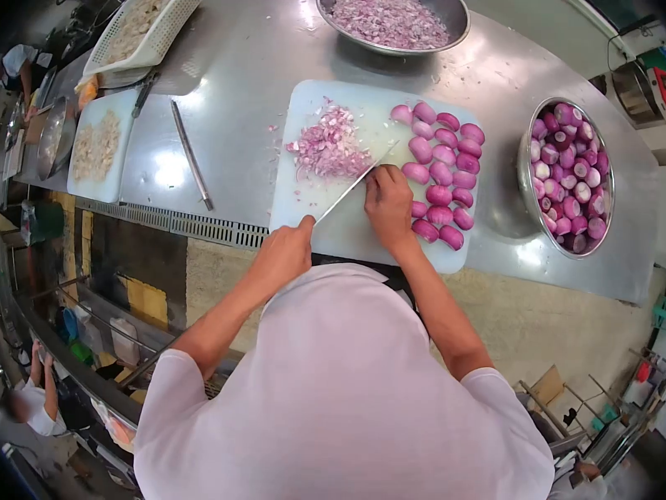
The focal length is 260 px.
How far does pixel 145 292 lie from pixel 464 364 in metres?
2.140

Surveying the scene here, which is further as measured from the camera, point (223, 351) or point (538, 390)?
point (538, 390)

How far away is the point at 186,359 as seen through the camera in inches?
10.72

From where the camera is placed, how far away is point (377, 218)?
1.300 feet

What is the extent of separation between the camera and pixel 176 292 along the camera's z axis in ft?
5.189

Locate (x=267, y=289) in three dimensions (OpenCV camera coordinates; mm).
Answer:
(-91, 54, 344)

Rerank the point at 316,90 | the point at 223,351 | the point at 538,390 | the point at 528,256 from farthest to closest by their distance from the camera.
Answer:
the point at 538,390 > the point at 528,256 > the point at 316,90 > the point at 223,351

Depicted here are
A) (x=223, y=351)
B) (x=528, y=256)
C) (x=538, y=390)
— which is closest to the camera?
(x=223, y=351)

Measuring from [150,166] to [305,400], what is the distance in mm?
645

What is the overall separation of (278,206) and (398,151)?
25.0 cm

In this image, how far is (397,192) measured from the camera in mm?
375

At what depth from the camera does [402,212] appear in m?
0.383

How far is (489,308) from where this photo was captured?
1433 millimetres

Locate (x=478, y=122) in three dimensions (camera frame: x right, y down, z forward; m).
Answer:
(0.320, -0.283, 0.446)

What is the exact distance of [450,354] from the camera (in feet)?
1.222

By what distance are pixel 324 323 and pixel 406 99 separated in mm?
442

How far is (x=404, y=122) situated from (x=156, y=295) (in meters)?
2.015

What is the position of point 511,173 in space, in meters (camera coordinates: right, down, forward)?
(0.418, -0.179, 0.473)

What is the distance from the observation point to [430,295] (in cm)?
38.1

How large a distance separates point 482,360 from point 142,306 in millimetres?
2273

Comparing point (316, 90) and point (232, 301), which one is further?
point (316, 90)

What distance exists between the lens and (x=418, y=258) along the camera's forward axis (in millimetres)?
392

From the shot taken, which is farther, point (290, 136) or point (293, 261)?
point (290, 136)
